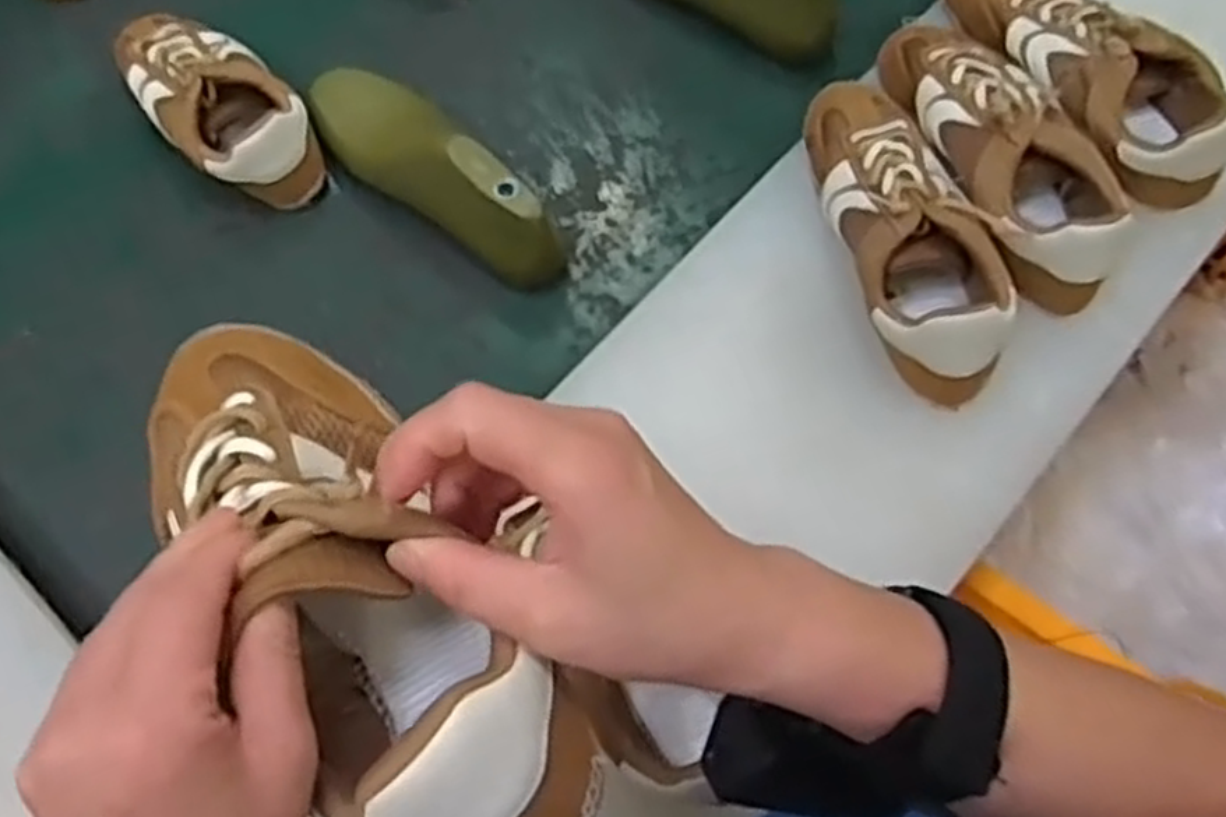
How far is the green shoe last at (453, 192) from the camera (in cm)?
72.5
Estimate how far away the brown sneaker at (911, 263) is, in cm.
64.1
